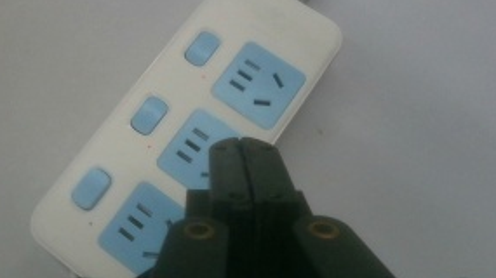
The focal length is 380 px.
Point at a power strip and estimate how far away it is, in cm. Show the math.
Position in the image: (227, 84)
Opposite edges: (75, 270), (297, 0)
Apparent size = √((297 − 75)² + (270 − 0)²) = 350 px
Actual size ≈ 16.4 cm
Depth = focal length × actual size ÷ apparent size = 380 × 16.4 ÷ 350 = 17.8 cm
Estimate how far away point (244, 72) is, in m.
0.18
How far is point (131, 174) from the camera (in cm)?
16.9
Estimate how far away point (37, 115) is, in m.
0.21
